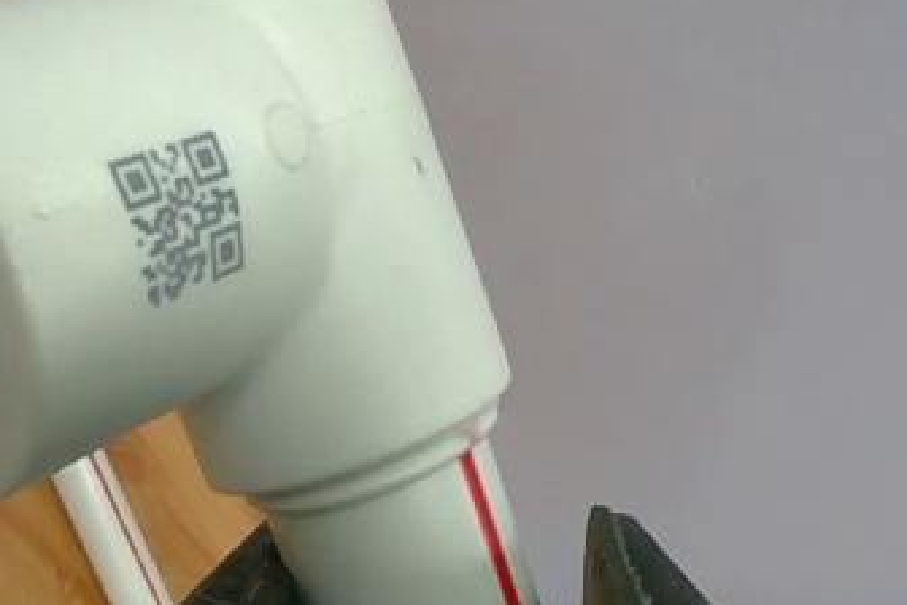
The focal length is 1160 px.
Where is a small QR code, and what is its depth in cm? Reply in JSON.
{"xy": [179, 198], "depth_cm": 8.8}
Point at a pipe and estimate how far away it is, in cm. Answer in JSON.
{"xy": [106, 198], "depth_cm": 8.3}
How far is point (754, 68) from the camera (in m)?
0.473
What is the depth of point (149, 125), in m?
0.087
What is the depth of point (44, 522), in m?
0.516
